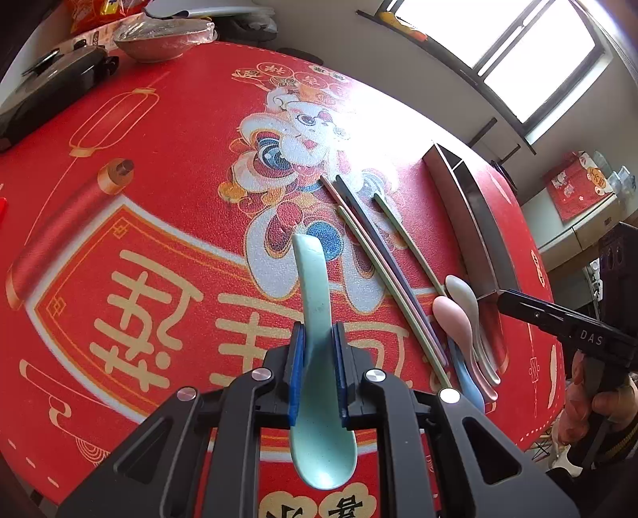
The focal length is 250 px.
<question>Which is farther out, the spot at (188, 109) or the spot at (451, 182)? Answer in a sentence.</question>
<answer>Measured from the camera, the farther of the spot at (188, 109) and the spot at (451, 182) is the spot at (451, 182).</answer>
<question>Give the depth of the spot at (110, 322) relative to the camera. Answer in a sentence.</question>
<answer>The distance between the lens and the spot at (110, 322) is 117 millimeters.</answer>
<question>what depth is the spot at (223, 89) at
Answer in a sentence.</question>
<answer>The camera sees the spot at (223, 89) at a depth of 266 millimeters.</answer>
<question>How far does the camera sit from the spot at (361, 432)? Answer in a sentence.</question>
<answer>The camera is separated from the spot at (361, 432) by 149 millimeters.</answer>
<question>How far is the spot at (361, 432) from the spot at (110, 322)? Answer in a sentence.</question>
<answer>The vector from the spot at (361, 432) to the spot at (110, 322) has a length of 193 millimeters.</answer>
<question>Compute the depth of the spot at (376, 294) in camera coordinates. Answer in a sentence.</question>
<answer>Along the camera's viewing axis, the spot at (376, 294) is 209 millimeters out.</answer>
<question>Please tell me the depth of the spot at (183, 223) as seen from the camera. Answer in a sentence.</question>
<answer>Seen from the camera, the spot at (183, 223) lies at a depth of 168 millimeters.</answer>
